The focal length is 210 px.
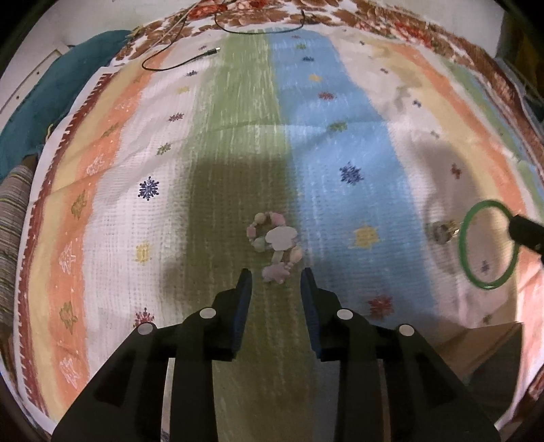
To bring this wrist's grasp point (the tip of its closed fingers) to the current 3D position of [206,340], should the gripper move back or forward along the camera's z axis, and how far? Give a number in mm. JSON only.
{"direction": "back", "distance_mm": 64}

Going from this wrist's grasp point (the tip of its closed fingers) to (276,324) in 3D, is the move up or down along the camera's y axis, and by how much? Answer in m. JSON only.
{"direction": "down", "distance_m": 0.034}

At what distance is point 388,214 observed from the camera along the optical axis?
6.36 inches

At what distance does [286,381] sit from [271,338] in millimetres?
35

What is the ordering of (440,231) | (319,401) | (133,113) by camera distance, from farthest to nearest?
(133,113) > (440,231) > (319,401)

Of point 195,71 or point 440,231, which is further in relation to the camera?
point 195,71

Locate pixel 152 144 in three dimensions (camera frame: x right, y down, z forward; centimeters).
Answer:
(-14.1, -9.2, 19.7)

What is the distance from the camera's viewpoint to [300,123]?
7.82 inches

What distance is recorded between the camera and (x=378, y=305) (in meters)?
0.136

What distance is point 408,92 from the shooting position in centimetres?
22.2

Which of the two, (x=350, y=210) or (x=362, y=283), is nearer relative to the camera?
(x=362, y=283)

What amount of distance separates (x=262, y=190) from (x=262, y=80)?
0.581 ft

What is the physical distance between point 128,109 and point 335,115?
30.9 cm

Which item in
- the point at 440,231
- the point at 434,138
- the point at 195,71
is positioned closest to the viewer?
the point at 440,231

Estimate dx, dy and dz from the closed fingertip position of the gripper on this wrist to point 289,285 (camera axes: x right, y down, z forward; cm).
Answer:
(1.0, 0.8, 1.2)

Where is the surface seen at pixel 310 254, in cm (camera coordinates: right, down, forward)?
(2.6, 2.2, 15.2)

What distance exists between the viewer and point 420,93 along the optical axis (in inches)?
8.73

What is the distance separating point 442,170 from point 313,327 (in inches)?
8.67

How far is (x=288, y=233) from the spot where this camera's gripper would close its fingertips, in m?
0.039

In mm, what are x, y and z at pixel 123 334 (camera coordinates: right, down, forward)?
(-129, 93, 123)

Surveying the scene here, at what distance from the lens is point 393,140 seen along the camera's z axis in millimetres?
187

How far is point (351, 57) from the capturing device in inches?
10.48

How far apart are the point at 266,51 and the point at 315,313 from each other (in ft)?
1.278

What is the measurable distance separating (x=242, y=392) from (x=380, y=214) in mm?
177

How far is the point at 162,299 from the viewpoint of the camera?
0.448 ft

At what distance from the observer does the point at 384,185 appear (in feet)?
0.561

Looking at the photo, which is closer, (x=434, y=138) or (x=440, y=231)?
(x=440, y=231)
